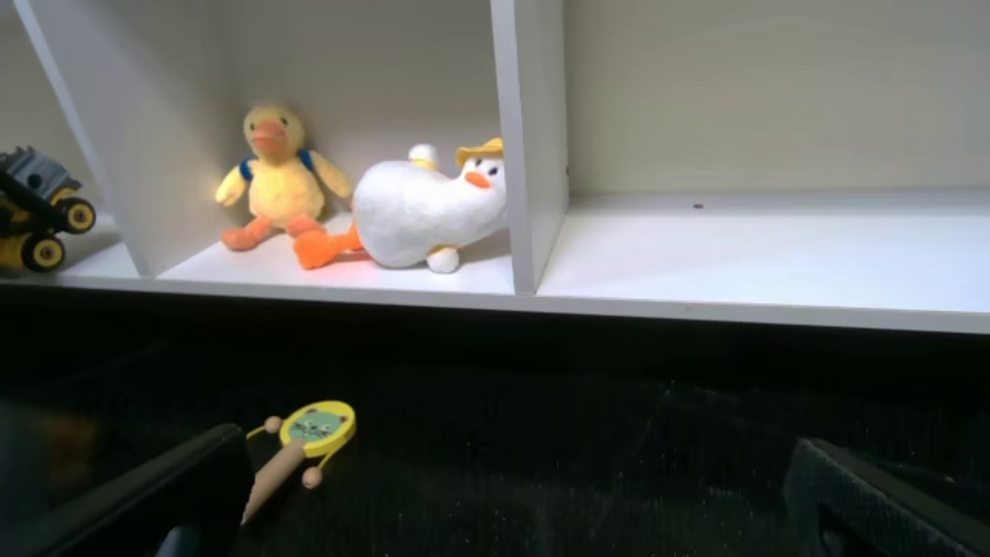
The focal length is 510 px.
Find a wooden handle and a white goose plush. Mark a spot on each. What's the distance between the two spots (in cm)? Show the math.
Wooden handle: at (290, 457), depth ≈ 31.5 cm
White goose plush: at (427, 214), depth ≈ 34.3 cm
Difference across the image ≈ 17.6 cm
Depth difference = 34.3 - 31.5 = 2.8 cm
Distance = √(difference across the image² + depth difference²) = √(17.6² + 2.8²) = 17.8 cm
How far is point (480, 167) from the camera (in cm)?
34.3
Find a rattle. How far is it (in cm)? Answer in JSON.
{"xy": [314, 430], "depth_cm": 33.7}
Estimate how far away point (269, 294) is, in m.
0.37
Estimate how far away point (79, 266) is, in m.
0.44
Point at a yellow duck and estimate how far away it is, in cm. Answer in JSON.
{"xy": [286, 200], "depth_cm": 44.9}
